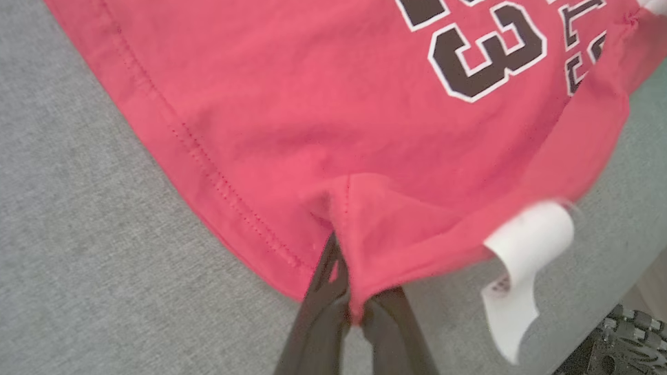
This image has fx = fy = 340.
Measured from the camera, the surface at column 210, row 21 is 16.2 cm away.
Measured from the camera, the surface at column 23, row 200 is 13.0 cm away.
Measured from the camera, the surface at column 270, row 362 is 13.8 cm away.
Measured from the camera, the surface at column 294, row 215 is 14.9 cm away.
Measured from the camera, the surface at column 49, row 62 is 14.4 cm away.
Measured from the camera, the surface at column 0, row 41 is 14.3 cm away.
